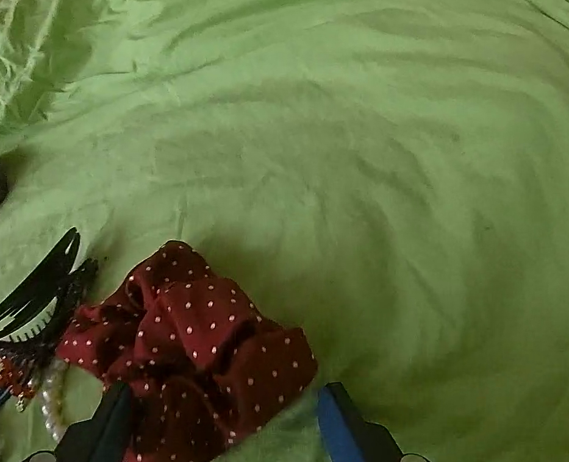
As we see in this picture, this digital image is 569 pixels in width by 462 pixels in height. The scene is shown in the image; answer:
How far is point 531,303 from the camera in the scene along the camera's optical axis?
0.107m

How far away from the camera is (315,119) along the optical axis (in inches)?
7.80

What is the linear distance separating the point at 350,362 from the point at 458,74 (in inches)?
6.04

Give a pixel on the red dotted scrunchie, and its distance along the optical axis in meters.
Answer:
(196, 358), 0.106 meters

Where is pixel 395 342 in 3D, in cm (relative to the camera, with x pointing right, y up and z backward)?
(3.8, -3.6, -11.7)

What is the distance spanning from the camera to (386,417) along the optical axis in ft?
0.339

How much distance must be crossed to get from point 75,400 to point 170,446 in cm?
9.0

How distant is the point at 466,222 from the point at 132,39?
0.320 meters

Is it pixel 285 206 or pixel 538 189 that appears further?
pixel 285 206

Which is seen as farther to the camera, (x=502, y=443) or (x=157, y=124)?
(x=157, y=124)

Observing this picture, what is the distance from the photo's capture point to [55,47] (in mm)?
330

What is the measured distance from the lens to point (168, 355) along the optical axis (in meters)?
0.113

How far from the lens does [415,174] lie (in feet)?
0.504

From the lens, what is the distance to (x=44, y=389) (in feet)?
0.513

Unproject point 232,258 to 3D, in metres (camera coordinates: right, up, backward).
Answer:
(-0.022, -0.012, -0.160)

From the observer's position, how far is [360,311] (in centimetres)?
12.8

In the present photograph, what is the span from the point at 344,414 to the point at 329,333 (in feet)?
0.126

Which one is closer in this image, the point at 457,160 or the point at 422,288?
the point at 422,288
